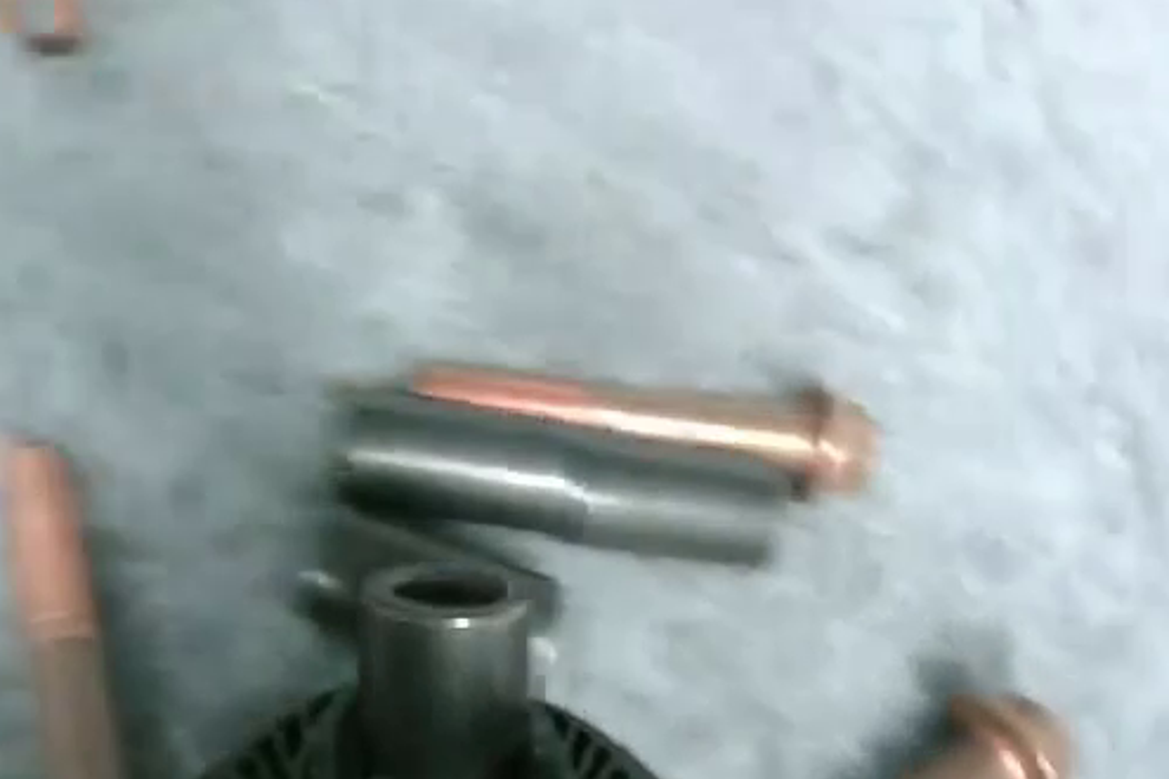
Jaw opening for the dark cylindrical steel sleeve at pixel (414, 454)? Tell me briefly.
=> About 17 millimeters, judging by the image.
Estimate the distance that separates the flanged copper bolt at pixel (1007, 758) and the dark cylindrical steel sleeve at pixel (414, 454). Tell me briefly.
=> approx 97 millimeters
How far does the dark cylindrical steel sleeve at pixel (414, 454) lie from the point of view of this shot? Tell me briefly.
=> It's about 149 millimeters away.
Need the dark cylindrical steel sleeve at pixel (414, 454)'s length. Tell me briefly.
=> Looks like 66 millimeters.
